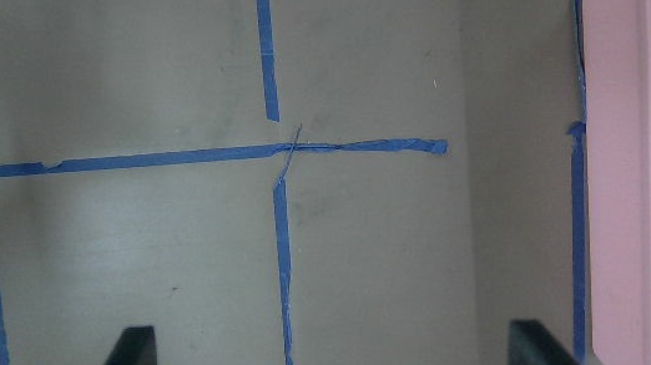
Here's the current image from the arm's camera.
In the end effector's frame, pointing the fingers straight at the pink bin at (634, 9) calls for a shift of 8.1 in right and 4.5 in up.
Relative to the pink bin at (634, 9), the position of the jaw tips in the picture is lower.
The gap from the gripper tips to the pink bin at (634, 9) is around 12.5 in.
